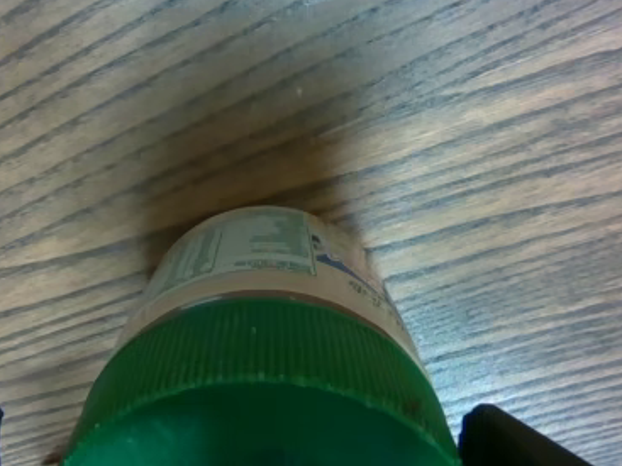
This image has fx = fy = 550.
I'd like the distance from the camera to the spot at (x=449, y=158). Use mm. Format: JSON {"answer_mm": 151}
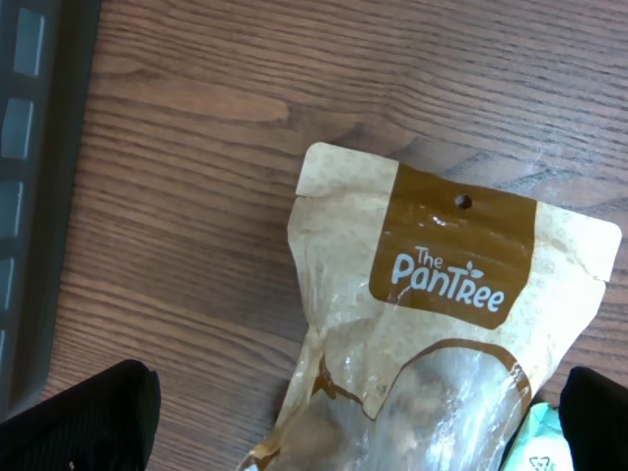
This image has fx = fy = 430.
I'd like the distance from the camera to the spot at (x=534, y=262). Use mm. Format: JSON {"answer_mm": 181}
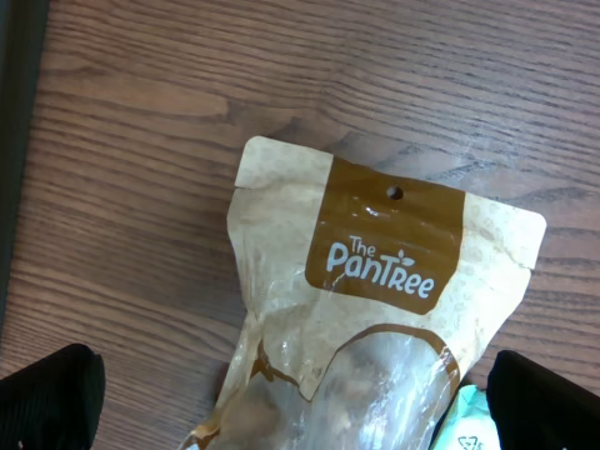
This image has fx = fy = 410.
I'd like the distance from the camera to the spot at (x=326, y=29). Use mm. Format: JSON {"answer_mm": 206}
